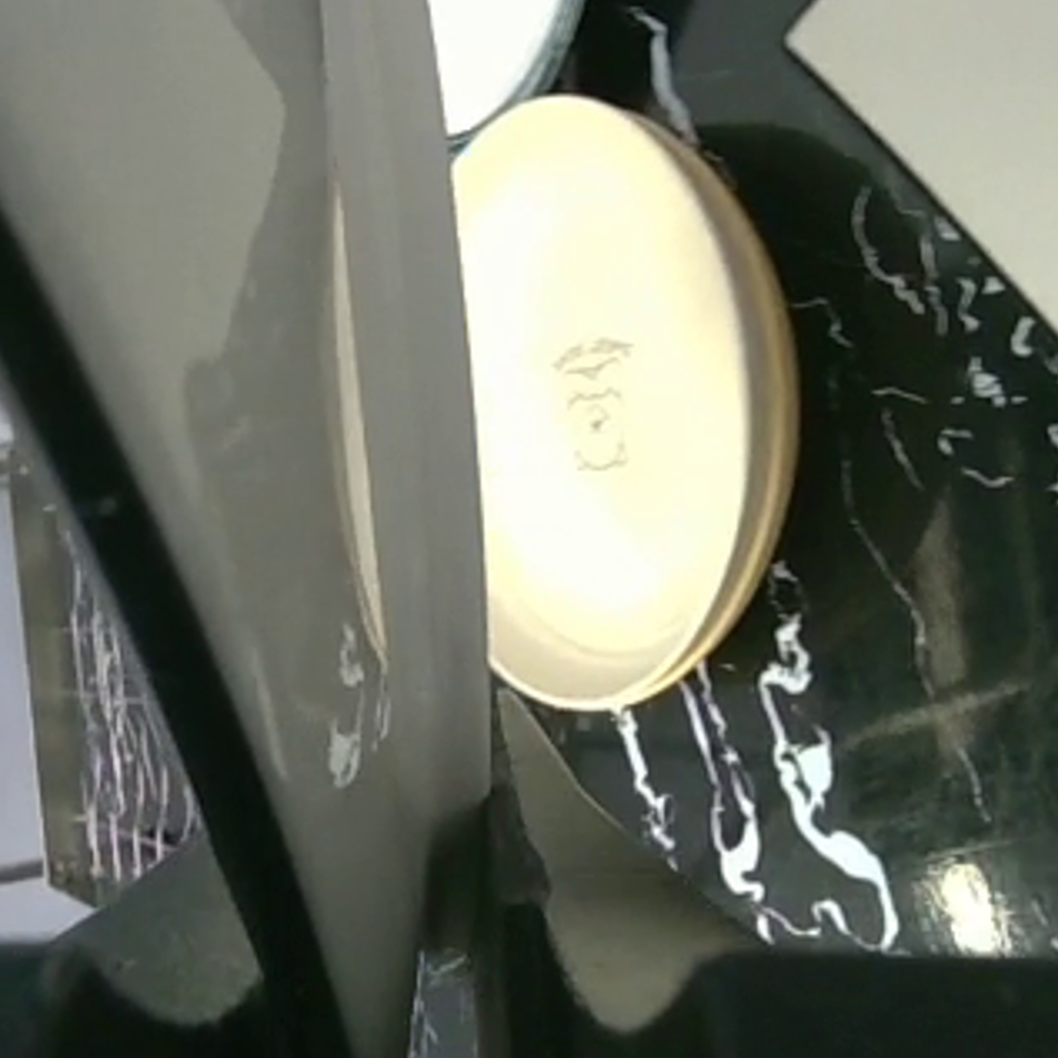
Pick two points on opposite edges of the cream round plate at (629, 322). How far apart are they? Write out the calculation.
True size ≈ 17.4 cm
Opposite edges: (611, 109), (657, 688)
Size in pixels = √((657 - 611)² + (688 - 109)²) = 581 px
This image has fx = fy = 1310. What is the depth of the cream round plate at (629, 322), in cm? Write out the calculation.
Distance from the camera = focal length · true size / size in pixels = 1310 · 17.4 / 581 = 39.2 cm
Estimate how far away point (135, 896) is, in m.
0.086
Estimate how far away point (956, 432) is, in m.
0.344
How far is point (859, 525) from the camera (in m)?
0.373
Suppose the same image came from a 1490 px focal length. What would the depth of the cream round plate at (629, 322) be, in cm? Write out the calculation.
Distance from the camera = focal length · true size / size in pixels = 1490 · 17.4 / 581 = 44.6 cm
